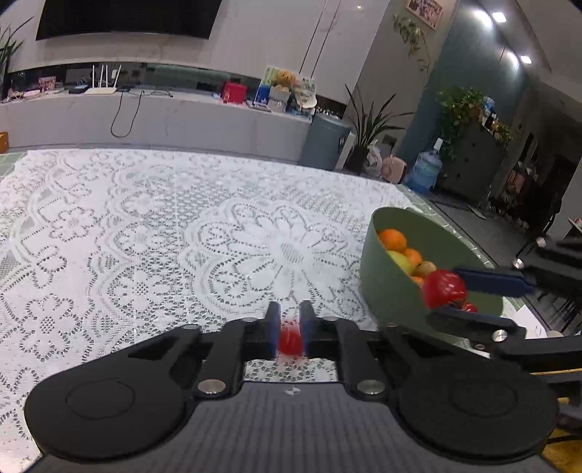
<question>Of the small red fruit at <290, 340> and the red box at <234, 92>, which sits deeper in the scene?</question>
<answer>The red box.</answer>
<question>Measure the straight-line distance from the green bowl at <385, 287> to the long pale counter at <181, 116>. (in m)</question>
<answer>1.57 meters.</answer>
<question>At what distance from the camera does the grey bin at <325, 140> appear, in m?</question>
<answer>1.62 meters.</answer>
<question>Find the real distance, not the image one, between the red box at <234, 92> and the potted plant at <367, 134>. (in m)</question>
<answer>1.10 meters.</answer>
